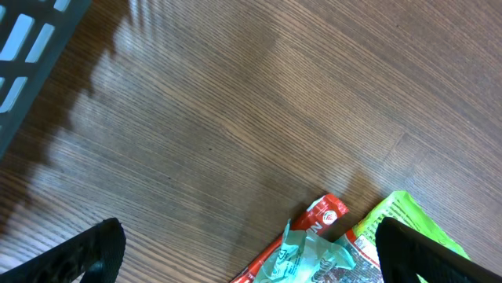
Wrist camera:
Input: The pale green packet seen at (306, 256) — how much sideways and how much up or down to line up? (Unit: centimeters) Round it.
Output: 5 right / 11 down
Input: offset fingertips→the grey basket seen at (39, 22), gripper frame, all three axes
(Unit: centimeters) Round it.
Output: 12 left / 7 up / 9 forward
Input: How far from the camera would you say the pale green packet seen at (306, 256) is? (Unit: centimeters) Round it. Just the number.
Output: 22
